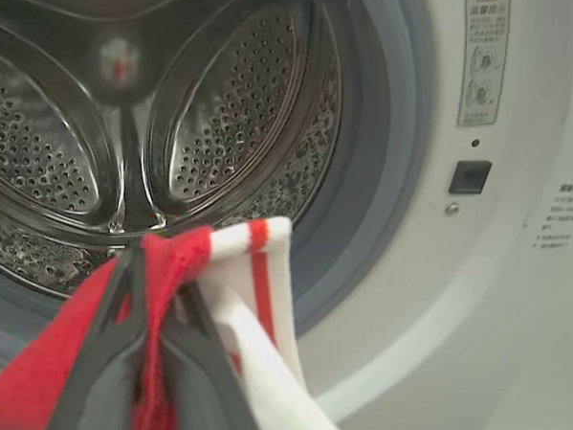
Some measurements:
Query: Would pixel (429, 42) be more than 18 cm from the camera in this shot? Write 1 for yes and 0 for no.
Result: 1
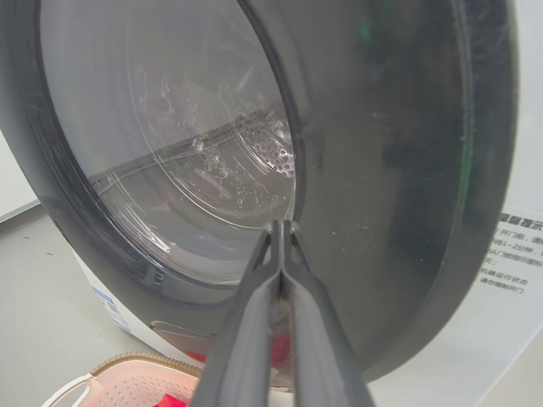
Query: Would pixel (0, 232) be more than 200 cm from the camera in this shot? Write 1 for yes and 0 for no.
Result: 0
